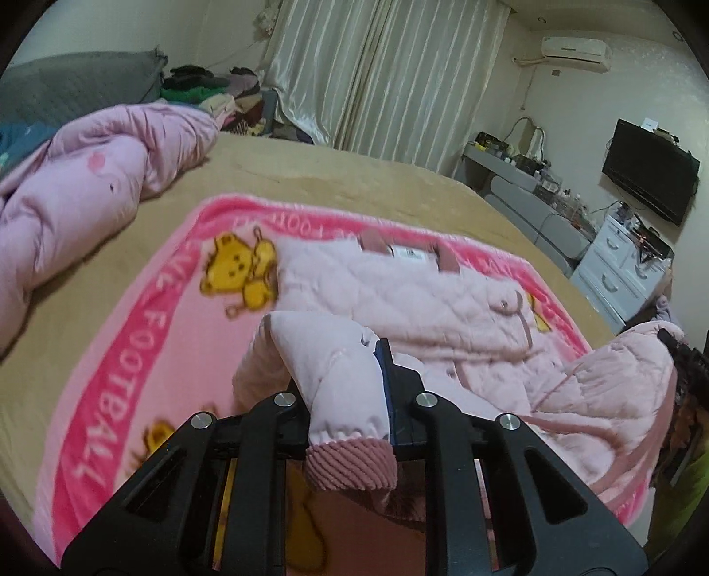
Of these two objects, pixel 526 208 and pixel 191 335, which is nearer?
pixel 191 335

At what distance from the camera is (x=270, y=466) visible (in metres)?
0.050

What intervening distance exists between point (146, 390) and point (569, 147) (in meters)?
2.803

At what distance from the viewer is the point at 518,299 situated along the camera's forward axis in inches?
17.94

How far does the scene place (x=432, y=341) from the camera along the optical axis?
36.1 centimetres

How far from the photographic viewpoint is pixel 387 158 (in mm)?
2534

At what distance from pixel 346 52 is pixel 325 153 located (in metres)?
1.408

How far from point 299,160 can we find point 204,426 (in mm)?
1217

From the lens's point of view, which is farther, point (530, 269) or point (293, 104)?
point (293, 104)

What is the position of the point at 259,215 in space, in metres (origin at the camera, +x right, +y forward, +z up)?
(-0.218, 0.593, 0.156)

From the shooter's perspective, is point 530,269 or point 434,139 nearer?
point 530,269

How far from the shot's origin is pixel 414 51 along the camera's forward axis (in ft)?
5.968

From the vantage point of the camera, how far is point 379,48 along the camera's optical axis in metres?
1.776

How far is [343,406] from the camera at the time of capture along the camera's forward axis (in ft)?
0.230

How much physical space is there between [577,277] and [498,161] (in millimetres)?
1311

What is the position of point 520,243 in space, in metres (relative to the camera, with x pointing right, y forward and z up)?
(0.686, 0.978, 0.160)

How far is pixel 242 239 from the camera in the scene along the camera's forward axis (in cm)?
50.3

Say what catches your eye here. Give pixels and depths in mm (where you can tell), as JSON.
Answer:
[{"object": "pale pink quilted jacket", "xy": [399, 293], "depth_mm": 396}, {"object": "crumpled pink duvet", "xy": [75, 195]}, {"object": "wall TV", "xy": [652, 171]}, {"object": "pink bear-print blanket", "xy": [146, 337], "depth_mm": 306}, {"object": "tan bed sheet", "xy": [333, 173], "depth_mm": 1053}]
